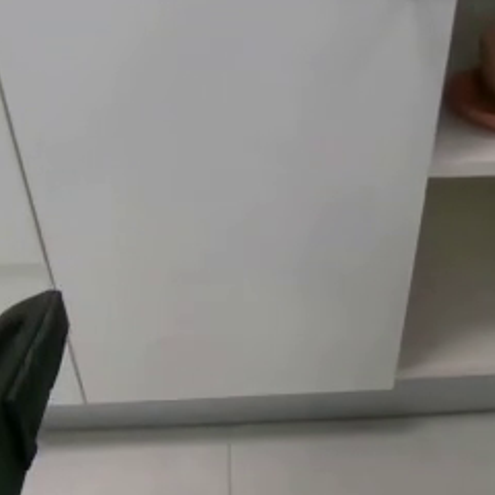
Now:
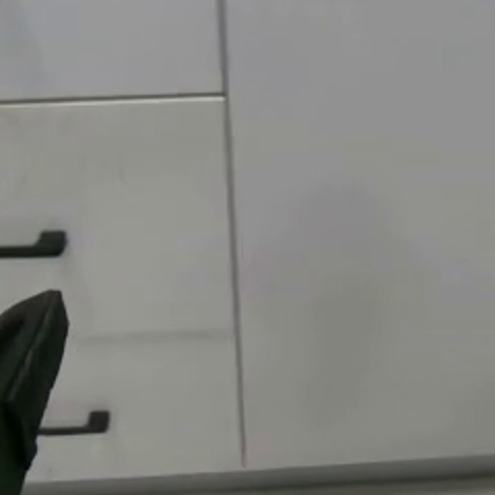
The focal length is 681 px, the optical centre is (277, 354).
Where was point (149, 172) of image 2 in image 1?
out of view
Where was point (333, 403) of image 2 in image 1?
[147, 339]
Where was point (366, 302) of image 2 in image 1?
[155, 241]
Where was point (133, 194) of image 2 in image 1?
out of view
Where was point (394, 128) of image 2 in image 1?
[143, 79]
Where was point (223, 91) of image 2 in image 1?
out of view
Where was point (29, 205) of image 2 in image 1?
out of view
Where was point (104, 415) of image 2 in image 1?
out of view
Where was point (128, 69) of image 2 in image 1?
out of view
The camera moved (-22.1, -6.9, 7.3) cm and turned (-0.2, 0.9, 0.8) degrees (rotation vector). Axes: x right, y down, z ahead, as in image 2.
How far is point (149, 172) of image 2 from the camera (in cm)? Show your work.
Match in image 1: out of view, so can't triangulate
Depth ≈ 52.9 cm
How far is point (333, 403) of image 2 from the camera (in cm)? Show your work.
Match in image 1: (147, 339)
Lens distortion: small
Without the rotation = (147, 339) rotated by (0.2, -0.9, -0.8) degrees = (136, 338)
Disparity in x = 136 - 333 = -197 px
Pixels from centre = 136 - 277 = -141 px
Depth = (focal length * move right - pixels from centre * move ahead) / disparity = (681 * (-22.1) - (-141) * 7.3) / (-197) = (-15050.1 - (-1029.3)) / (-197) = -14020.8 / (-197) = 71.2 cm
